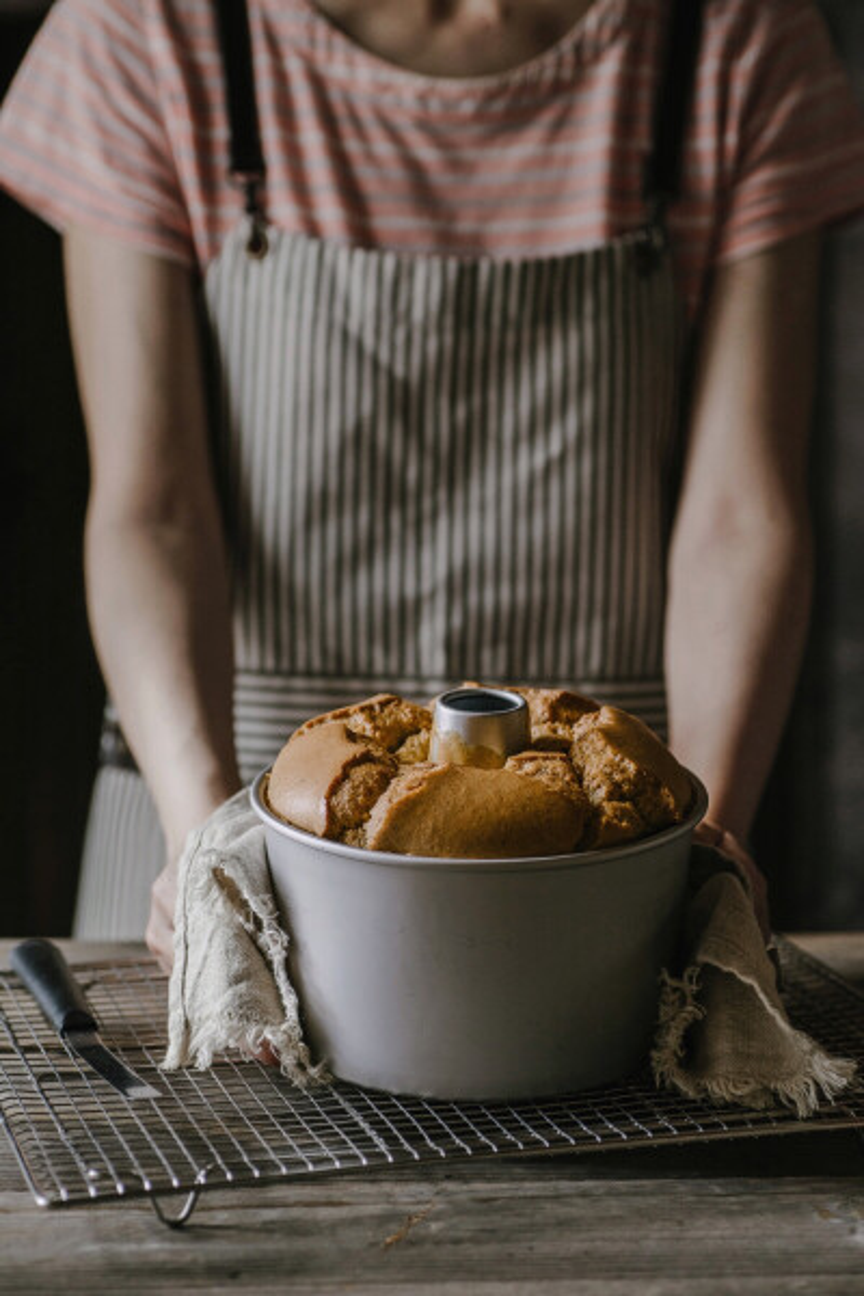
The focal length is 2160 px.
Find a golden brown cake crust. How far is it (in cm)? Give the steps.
Location: (474, 804)
Edge pixels: (271, 783), (690, 783)
Span in the image = 690 - 271 = 419 px
True span ≈ 22.7 cm
Distance = focal length · true span / span in the image = 2160 · 22.7 / 419 = 117.0 cm
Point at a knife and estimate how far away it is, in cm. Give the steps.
Location: (72, 1014)
Edge pixels: (20, 945), (135, 1096)
Span in the image = √((135 - 20)² + (1096 - 945)²) = 190 px
True span ≈ 11.2 cm
Distance = focal length · true span / span in the image = 2160 · 11.2 / 190 = 127.3 cm
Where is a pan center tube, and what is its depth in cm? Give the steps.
Location: (478, 726)
Edge pixels: (433, 735), (528, 718)
Span in the image = √((528 - 433)² + (735 - 718)²) = 97 px
True span ≈ 5.3 cm
Distance = focal length · true span / span in the image = 2160 · 5.3 / 97 = 118.0 cm
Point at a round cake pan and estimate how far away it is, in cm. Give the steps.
Location: (480, 960)
Edge pixels: (290, 955), (666, 964)
Span in the image = √((666 - 290)² + (964 - 955)²) = 376 px
True span ≈ 20.1 cm
Distance = focal length · true span / span in the image = 2160 · 20.1 / 376 = 115.5 cm
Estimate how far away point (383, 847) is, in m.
1.133
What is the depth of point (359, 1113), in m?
1.165
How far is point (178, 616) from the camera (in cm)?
160.6
